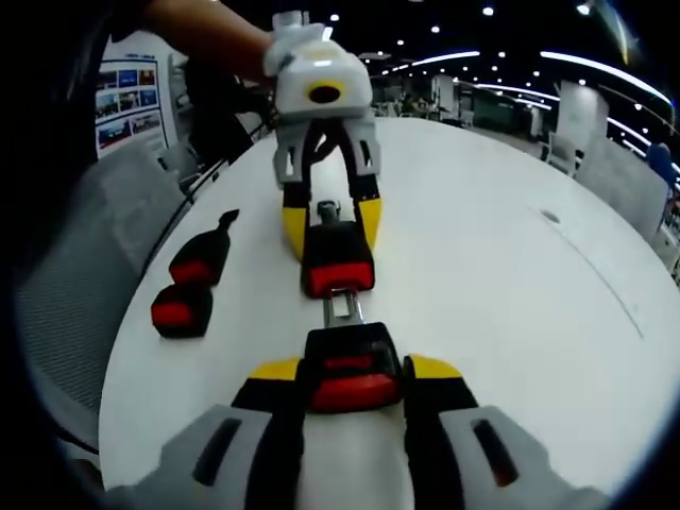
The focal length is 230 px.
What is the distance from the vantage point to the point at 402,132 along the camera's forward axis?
0.775 meters

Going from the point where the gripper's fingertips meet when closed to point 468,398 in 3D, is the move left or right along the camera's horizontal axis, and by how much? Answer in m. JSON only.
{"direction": "right", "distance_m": 0.039}

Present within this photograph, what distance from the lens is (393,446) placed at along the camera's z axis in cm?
8.4

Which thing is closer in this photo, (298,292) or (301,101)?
(301,101)

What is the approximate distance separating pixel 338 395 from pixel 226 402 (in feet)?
0.246

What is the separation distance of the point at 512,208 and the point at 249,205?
1.328ft

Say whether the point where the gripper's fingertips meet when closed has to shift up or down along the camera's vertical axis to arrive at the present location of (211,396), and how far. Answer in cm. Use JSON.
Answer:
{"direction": "down", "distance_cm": 2.5}

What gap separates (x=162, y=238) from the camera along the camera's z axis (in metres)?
0.259

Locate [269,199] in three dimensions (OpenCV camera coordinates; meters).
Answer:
(-0.119, -0.094, 0.319)

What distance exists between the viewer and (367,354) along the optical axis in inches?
4.13

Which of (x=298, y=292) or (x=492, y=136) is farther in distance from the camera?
(x=492, y=136)

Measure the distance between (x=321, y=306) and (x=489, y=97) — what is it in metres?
6.521

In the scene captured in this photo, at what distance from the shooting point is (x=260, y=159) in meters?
0.553

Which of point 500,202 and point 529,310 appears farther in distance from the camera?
point 500,202

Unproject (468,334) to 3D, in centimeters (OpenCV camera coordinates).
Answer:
(8.3, 5.1, 13.2)

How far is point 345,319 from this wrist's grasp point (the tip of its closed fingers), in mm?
30

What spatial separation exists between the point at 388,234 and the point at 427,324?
110 mm

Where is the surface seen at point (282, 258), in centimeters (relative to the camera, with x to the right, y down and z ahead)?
(-6.1, -0.2, 20.6)

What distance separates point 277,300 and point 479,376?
15.4cm

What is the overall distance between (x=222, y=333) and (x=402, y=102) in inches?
223.73

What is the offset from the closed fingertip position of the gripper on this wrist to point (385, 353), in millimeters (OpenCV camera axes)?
(15, -15, -19)

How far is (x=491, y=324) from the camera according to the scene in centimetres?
13.4

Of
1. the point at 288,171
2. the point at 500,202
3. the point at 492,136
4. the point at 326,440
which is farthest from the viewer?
the point at 492,136

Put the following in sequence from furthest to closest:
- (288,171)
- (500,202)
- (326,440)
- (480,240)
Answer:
(500,202) > (480,240) > (288,171) > (326,440)

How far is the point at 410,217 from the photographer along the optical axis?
0.252 metres

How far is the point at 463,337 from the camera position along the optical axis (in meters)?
0.131

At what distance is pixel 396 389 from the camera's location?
0.303ft
